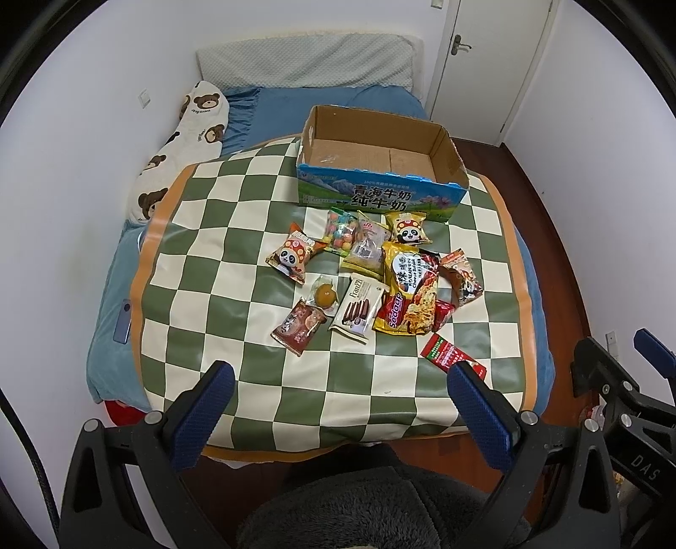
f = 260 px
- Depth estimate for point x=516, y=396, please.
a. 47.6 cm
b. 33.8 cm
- b.
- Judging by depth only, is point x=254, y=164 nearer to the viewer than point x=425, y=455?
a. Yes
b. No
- a.
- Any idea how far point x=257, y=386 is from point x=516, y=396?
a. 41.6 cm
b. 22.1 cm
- a.
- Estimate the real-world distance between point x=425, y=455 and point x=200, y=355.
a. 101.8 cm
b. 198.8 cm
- a.
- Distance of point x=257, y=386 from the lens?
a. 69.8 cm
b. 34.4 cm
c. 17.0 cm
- b.
